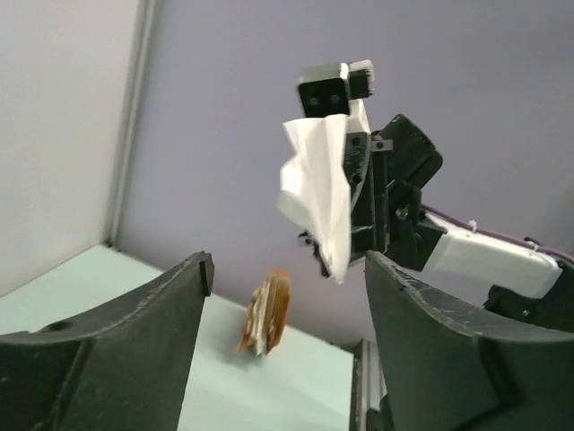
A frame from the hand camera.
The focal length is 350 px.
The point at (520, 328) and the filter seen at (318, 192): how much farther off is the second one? 9.5 centimetres
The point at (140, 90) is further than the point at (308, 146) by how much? 61.7 centimetres
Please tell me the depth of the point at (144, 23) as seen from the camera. 75.3 centimetres
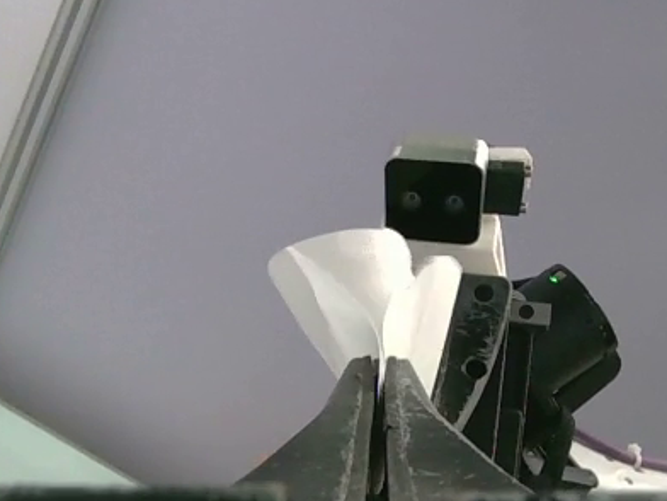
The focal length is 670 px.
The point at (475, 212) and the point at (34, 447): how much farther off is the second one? 53.2 centimetres
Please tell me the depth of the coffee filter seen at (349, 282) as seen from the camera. 16.8 centimetres
